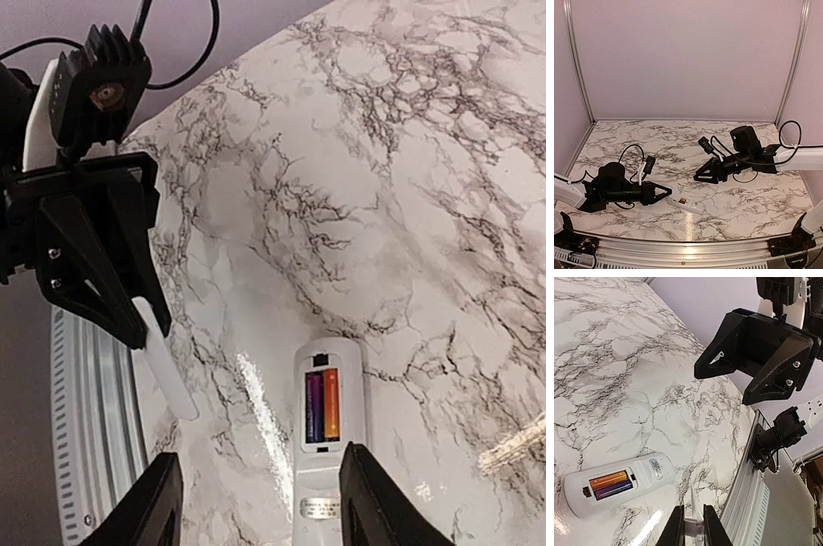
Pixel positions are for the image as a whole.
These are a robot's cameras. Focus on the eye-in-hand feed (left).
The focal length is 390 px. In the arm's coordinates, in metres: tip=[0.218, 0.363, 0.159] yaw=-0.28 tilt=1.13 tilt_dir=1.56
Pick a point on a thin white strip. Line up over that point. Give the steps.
Thin white strip: pixel (169, 371)
Spot straight below the gripper: (378, 480)
Error right in the picture ≈ -0.064 m
Error up in the picture ≈ 0.047 m
Picture right, in the arm's axes = (cos(yaw), sin(yaw)) = (cos(-0.28), sin(-0.28)) = (0.961, -0.276)
Picture up, in the arm's axes = (-sin(yaw), cos(yaw)) = (0.276, 0.961)
Move = error right × picture right + error up × picture up = -0.064 × (0.961, -0.276) + 0.047 × (0.276, 0.961) = (-0.049, 0.063) m
Goal = tip + move = (0.218, 0.363) + (-0.049, 0.063) = (0.169, 0.426) m
Length of the move = √((-0.049)² + 0.063²) = 0.080 m
Lined up already (within 0.02 m)? 0.080 ≥ 0.02, so no
